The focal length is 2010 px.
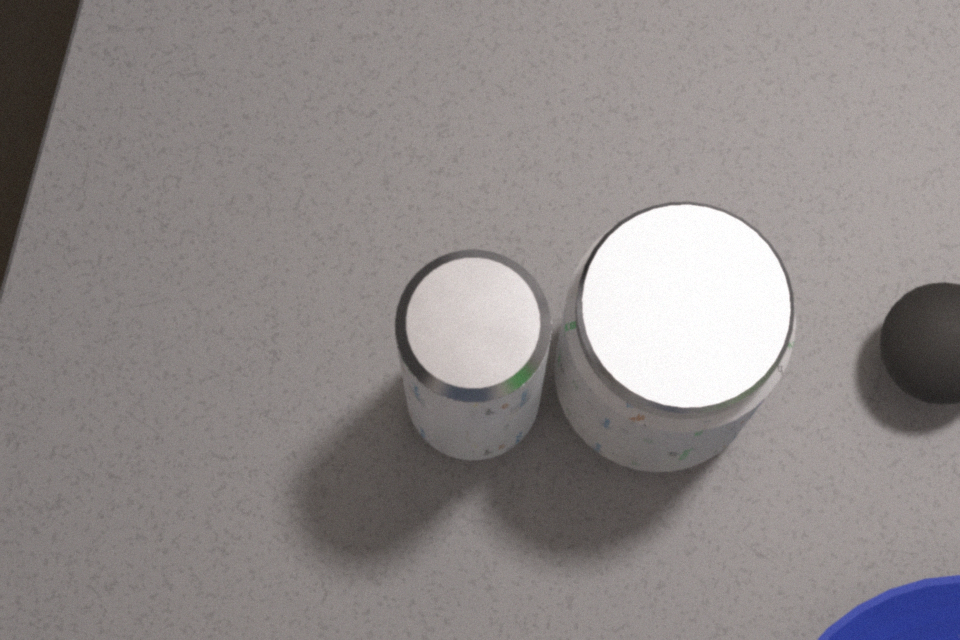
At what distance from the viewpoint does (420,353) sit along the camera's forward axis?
2.206 ft

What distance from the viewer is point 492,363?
0.672 m

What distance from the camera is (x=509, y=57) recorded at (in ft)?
2.748

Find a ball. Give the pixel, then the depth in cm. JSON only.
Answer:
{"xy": [925, 343], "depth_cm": 76.5}

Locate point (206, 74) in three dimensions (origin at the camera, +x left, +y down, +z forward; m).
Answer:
(0.114, -0.102, 0.836)

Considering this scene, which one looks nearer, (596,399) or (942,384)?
(596,399)

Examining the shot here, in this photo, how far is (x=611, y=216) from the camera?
82.2 centimetres

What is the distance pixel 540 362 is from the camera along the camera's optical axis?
0.676 meters

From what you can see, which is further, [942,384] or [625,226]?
[942,384]

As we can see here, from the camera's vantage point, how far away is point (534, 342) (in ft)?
2.209

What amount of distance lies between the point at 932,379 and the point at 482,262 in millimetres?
198

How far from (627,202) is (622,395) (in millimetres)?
153

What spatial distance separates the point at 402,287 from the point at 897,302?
19.7cm

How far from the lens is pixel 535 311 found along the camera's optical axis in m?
0.676

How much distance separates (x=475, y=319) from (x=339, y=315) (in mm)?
148

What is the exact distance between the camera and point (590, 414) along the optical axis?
2.435 ft

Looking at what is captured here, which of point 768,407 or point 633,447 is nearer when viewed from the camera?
point 633,447

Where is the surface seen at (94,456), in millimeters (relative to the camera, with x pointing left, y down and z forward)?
(153, 54, 800)
